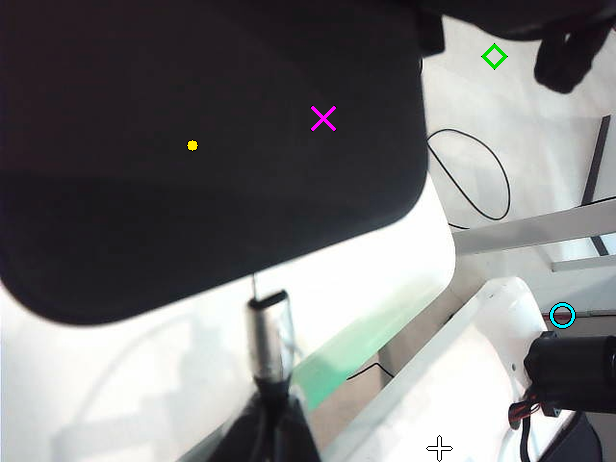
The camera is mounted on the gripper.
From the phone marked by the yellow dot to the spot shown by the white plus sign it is 29 centimeters.
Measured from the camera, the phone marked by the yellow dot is 7 centimeters away.
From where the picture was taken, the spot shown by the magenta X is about 8 centimeters away.
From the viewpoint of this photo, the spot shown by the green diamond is 213 centimeters away.
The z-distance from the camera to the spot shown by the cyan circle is 127 centimeters.
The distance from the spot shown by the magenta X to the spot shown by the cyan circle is 141 centimeters.
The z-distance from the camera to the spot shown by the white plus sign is 29 centimeters.
